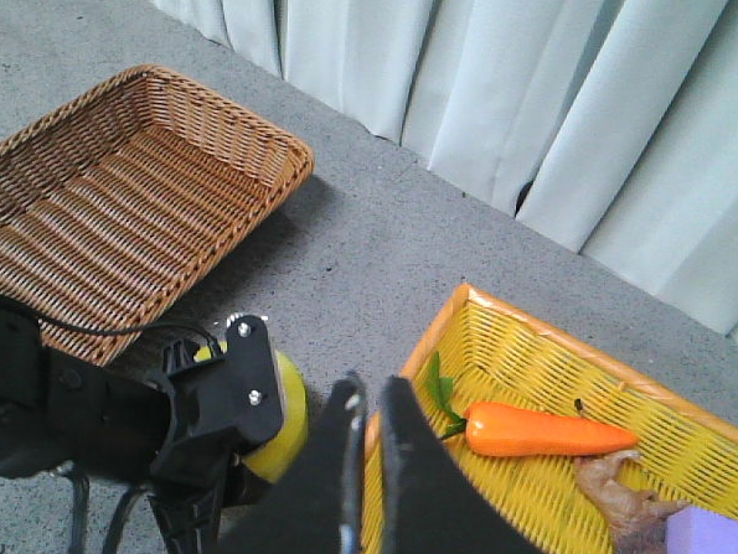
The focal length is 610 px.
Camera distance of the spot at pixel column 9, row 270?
Depth: 53.8 cm.
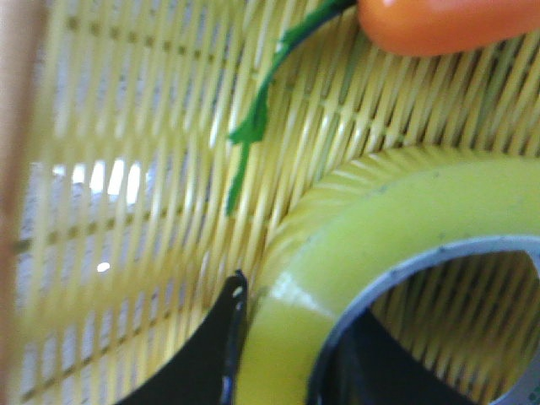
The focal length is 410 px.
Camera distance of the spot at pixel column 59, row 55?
Depth: 8.5 cm.
